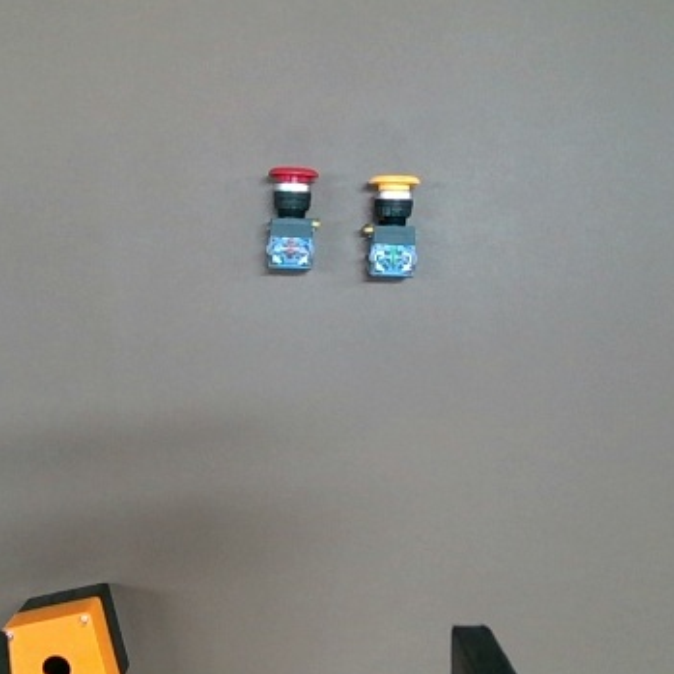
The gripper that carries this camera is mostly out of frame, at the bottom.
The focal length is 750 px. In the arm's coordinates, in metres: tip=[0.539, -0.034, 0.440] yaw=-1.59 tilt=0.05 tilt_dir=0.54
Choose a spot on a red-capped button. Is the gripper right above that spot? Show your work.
Red-capped button: pixel (286, 174)
Where the gripper would land: (277, 405)
Gap right in the picture ≈ 0.010 m
Gap up in the picture ≈ 0.178 m
Picture right, in the arm's axes = (cos(yaw), sin(yaw)) = (cos(-1.59), sin(-1.59)) = (-0.019, -1.000)
Picture up, in the arm's axes = (-sin(yaw), cos(yaw)) = (1.000, -0.019)
Move = gap right · picture right + gap up · picture up = 0.010 · (-0.019, -1.000) + 0.178 · (1.000, -0.019) = (0.178, -0.013) m
Goal = tip + move = (0.539, -0.034) + (0.178, -0.013) = (0.717, -0.047) m
Distance to move = √(0.178² + (-0.013)²) = 0.178 m
Lined up (within 0.02 m)? 0.178 ≥ 0.02, so no
